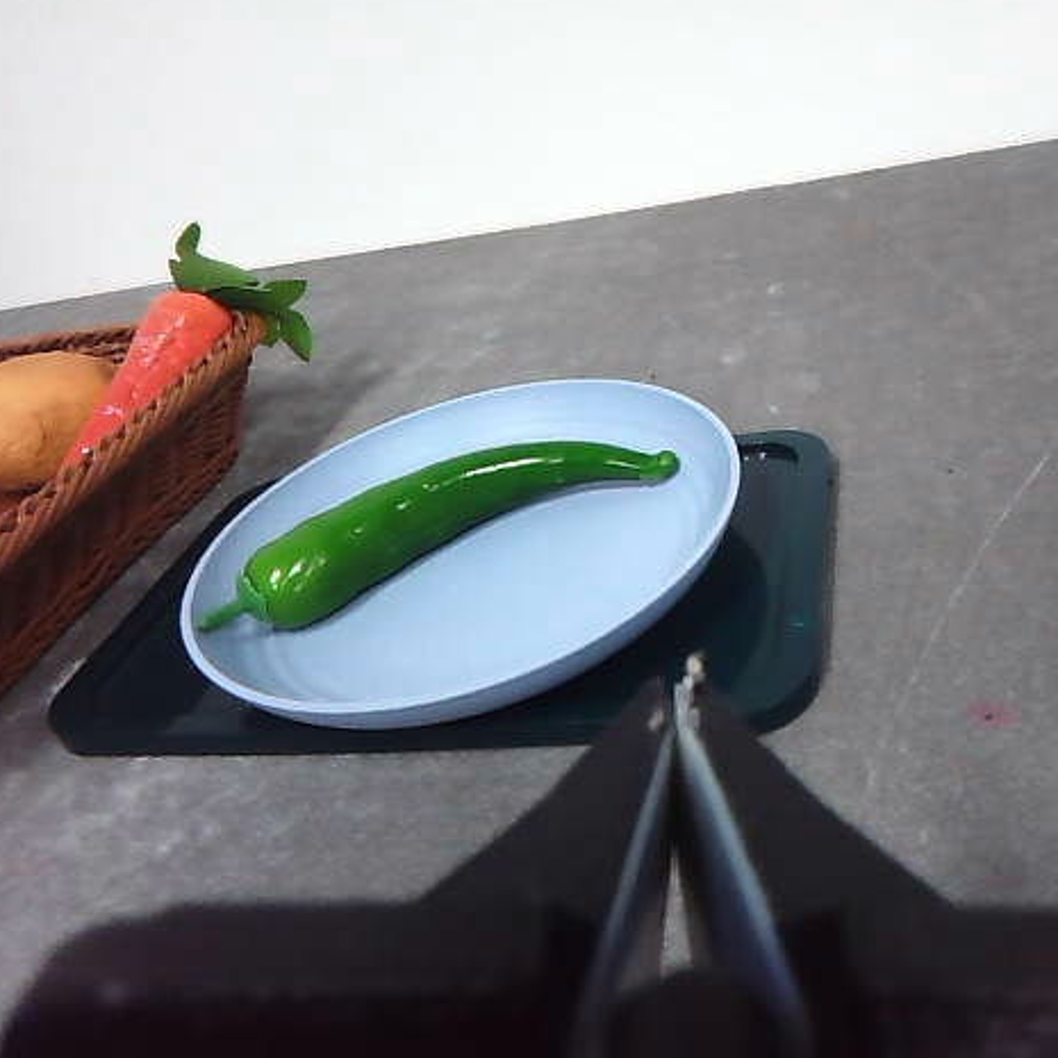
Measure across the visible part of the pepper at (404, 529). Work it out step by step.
Physical span ≈ 14.8 cm
Edges: (230, 601), (611, 445)
Apparent span = √((611 − 230)² + (601 − 445)²) = 412 px
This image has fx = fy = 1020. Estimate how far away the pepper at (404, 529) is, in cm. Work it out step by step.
Depth = focal length × physical span / apparent span = 1020 × 14.8 / 412 = 36.6 cm
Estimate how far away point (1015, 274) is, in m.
0.509
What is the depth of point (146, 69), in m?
0.712
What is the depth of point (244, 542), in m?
0.383
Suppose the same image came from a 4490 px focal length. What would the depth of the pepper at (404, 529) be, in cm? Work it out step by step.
Depth = focal length × physical span / apparent span = 4490 × 14.8 / 412 = 161.3 cm
